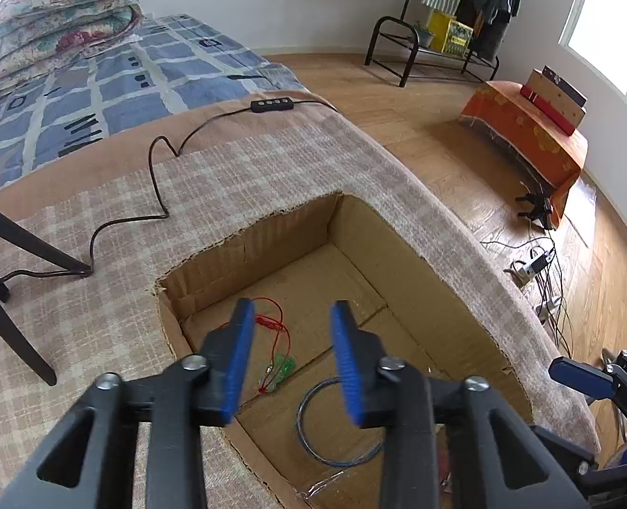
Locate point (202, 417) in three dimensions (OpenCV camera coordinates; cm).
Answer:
(-2.8, 4.3, 6.3)

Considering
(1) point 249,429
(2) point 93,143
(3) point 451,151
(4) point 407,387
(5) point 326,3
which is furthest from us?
(5) point 326,3

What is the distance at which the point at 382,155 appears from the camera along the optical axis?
373mm

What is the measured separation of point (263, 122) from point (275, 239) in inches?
9.47

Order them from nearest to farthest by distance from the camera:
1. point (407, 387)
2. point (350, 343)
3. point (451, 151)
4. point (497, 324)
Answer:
point (407, 387) → point (350, 343) → point (497, 324) → point (451, 151)

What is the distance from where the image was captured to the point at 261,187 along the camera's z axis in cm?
30.7

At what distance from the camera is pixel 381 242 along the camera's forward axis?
22.8 centimetres

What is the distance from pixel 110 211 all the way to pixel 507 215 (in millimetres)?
1202

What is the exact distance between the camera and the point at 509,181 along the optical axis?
3.615 ft

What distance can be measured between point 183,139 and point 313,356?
1.005ft

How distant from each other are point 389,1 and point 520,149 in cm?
135.7

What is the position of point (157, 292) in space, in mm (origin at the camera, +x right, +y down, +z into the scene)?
(-90, 24, 151)

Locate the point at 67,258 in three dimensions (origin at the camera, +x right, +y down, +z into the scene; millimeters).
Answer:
(-213, 8, 186)

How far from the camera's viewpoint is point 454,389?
0.068 metres

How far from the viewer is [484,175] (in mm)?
1070

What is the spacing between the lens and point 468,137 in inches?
48.92

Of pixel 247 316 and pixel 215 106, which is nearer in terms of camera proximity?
pixel 247 316

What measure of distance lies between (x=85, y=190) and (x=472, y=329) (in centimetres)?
40.8

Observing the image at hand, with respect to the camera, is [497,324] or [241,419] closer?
[241,419]

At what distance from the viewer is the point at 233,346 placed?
3.48 inches

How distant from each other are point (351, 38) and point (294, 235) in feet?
6.516

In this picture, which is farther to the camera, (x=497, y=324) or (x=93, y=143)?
(x=93, y=143)

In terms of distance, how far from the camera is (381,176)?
35.1cm
